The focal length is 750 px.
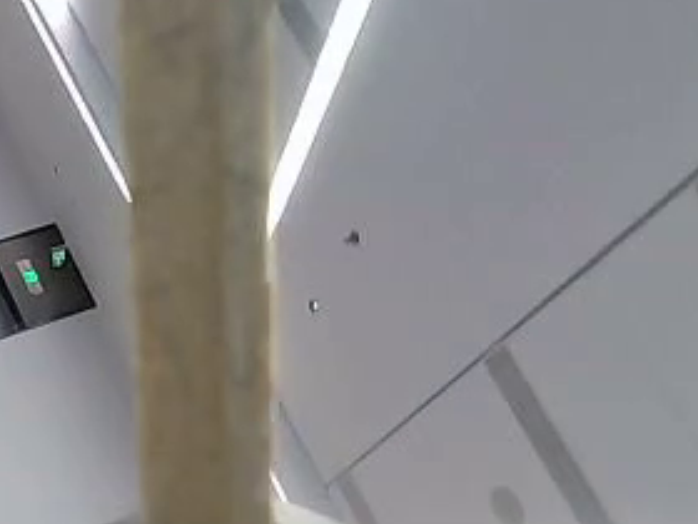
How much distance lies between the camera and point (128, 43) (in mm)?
68

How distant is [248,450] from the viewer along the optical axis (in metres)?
0.07

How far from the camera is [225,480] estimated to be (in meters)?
0.07

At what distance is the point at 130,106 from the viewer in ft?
0.22

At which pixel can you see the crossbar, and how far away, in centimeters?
(200,283), 6.7 centimeters

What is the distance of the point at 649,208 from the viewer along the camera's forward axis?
1.93 metres
